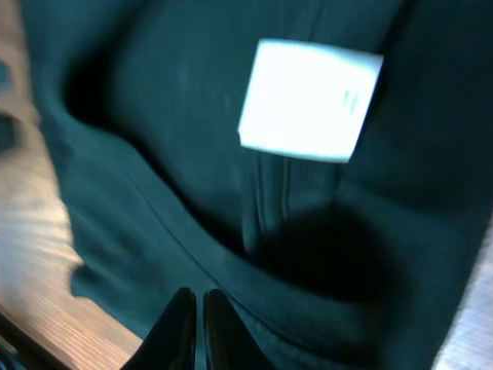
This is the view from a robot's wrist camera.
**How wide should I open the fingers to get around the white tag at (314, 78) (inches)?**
about 1.9 inches

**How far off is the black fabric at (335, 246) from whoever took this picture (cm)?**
about 14.7 centimeters

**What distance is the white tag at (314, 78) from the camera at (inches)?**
about 5.1 inches

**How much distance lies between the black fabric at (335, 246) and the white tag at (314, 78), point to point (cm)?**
about 7.2 centimeters

